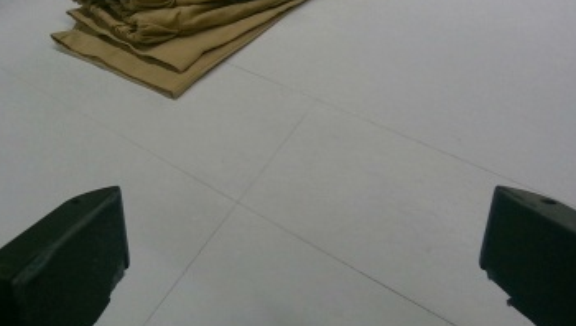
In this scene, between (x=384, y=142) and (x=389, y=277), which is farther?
(x=384, y=142)

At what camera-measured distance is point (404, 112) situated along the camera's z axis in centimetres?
24.3

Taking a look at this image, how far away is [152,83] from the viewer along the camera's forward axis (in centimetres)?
25.4

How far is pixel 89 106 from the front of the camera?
24.7cm

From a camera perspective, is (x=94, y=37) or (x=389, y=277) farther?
(x=94, y=37)

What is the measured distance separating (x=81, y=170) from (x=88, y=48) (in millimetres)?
116

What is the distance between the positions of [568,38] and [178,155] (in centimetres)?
30.2

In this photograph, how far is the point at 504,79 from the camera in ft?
0.85

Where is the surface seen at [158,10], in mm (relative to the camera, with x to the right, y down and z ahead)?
(-97, -114, 267)

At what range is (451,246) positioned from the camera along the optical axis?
0.19 metres

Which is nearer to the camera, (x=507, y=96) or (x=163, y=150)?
(x=163, y=150)

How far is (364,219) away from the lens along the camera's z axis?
198 mm

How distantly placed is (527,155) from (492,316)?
105 millimetres

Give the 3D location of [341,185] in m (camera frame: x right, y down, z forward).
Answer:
(0.031, 0.013, 0.211)

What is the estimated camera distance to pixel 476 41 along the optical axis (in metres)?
0.28

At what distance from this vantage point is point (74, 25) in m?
0.29

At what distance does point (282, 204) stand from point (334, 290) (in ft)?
0.18

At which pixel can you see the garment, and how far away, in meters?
(176, 18), 0.268 meters
